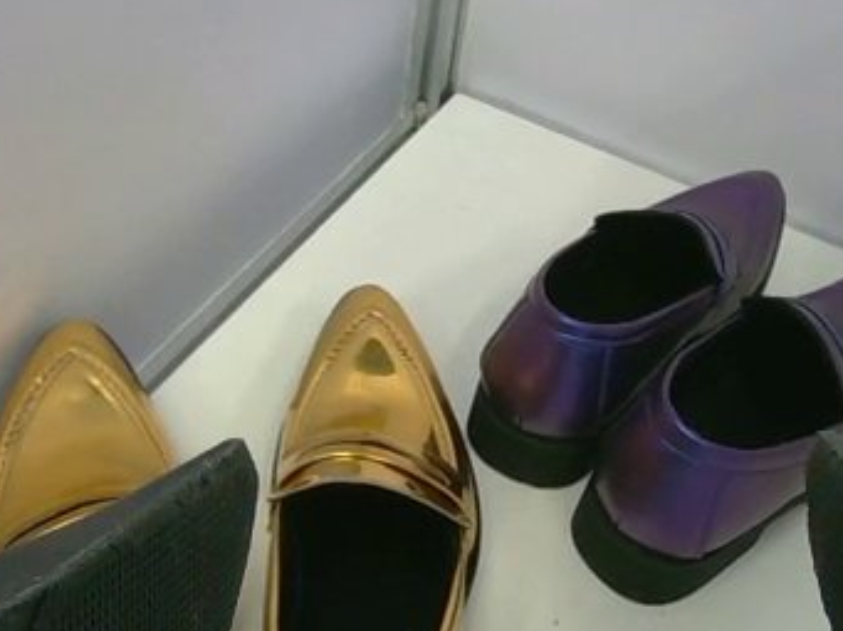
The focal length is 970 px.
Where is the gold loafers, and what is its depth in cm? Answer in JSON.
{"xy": [377, 416], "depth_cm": 43.8}
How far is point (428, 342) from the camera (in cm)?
55.8
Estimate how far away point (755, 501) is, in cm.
43.7
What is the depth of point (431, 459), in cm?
42.3
